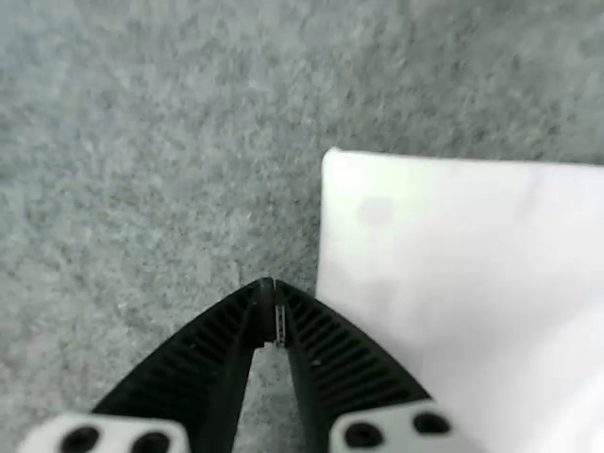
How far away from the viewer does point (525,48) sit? Around 0.132 m
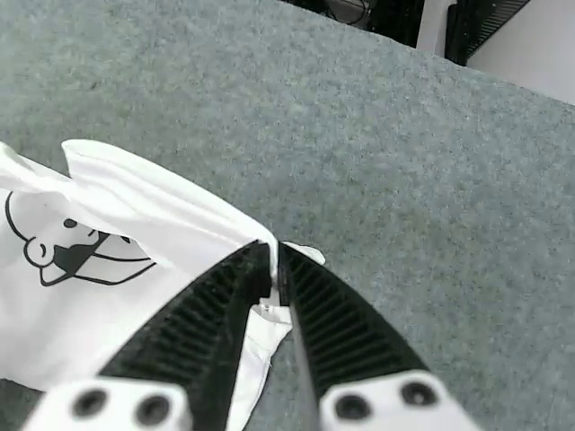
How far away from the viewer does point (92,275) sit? Around 0.323 m
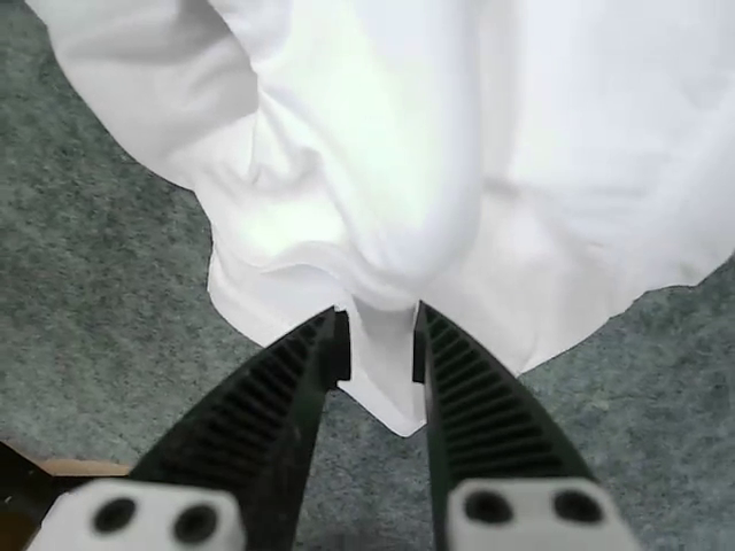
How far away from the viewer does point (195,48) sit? Around 0.135 m
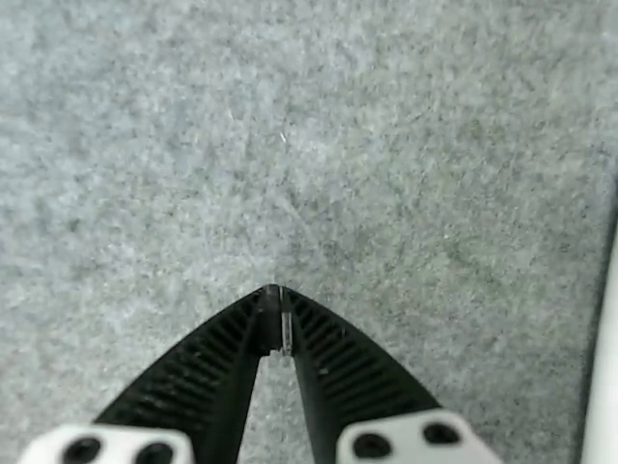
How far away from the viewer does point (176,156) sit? Around 0.134 m
